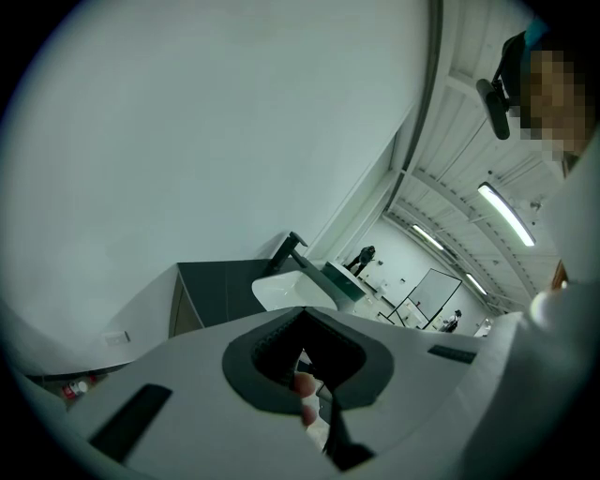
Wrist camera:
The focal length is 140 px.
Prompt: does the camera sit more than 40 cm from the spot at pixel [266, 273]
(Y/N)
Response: Y.

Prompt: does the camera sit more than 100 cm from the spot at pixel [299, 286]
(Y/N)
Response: N.

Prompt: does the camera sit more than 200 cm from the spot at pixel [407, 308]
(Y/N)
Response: Y.

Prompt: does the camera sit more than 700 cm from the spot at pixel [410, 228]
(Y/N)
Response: N.

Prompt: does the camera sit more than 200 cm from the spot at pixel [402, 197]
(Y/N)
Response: Y.

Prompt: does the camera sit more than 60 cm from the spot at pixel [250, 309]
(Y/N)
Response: N.

